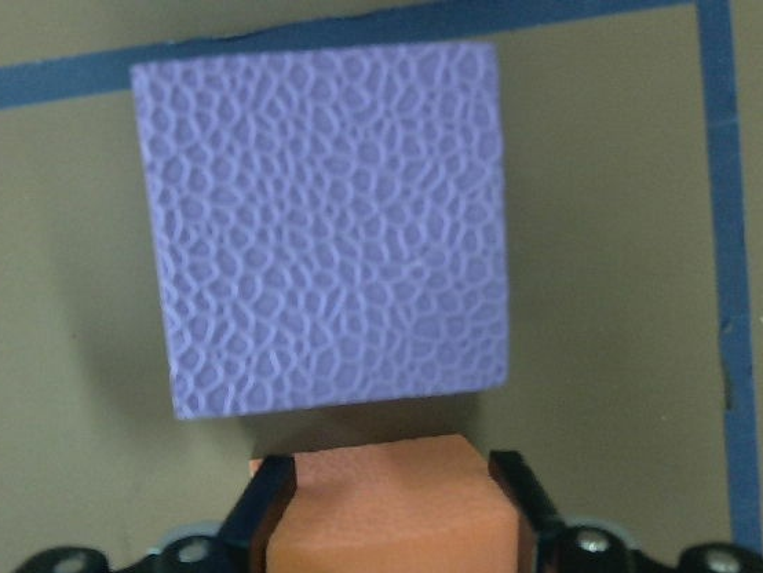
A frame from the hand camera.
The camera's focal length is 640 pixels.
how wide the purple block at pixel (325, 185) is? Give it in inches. 2.3
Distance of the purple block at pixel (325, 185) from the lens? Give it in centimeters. 10.6
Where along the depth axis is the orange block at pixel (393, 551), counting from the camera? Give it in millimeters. 128
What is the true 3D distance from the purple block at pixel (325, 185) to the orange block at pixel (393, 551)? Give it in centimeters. 7.3
